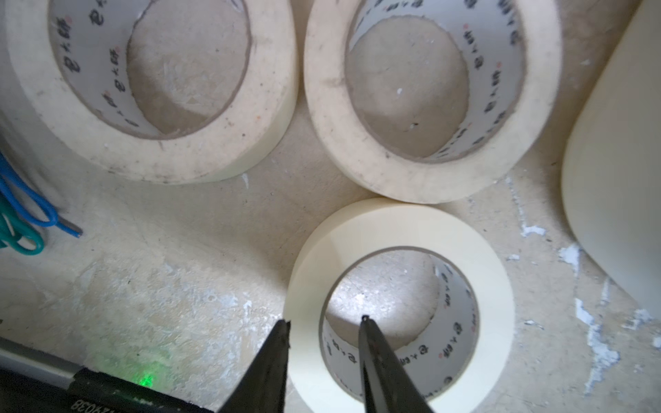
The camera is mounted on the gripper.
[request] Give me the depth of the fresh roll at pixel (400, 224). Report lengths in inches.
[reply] 4.3 in.
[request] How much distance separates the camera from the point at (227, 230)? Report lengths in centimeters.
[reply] 14.1 cm.
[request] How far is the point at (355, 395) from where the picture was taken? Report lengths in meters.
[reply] 0.121 m.
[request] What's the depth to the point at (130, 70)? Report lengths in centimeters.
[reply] 12.9 cm.
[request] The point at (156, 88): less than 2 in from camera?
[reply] Nope.
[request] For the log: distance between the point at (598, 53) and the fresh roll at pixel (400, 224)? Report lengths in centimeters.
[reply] 16.1 cm.
